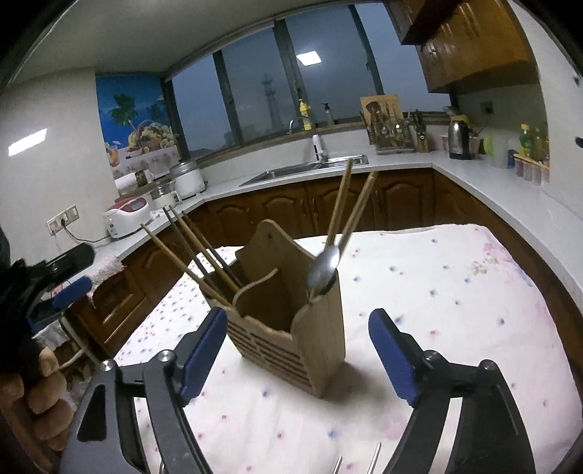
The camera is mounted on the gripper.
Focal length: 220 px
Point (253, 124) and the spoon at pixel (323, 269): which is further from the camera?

Point (253, 124)

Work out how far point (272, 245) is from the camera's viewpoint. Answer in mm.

About 232 mm

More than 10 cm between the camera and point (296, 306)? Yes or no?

Yes

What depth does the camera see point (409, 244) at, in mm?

About 437 mm

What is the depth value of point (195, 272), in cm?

About 57.5 cm

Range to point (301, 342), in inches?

About 6.7 in

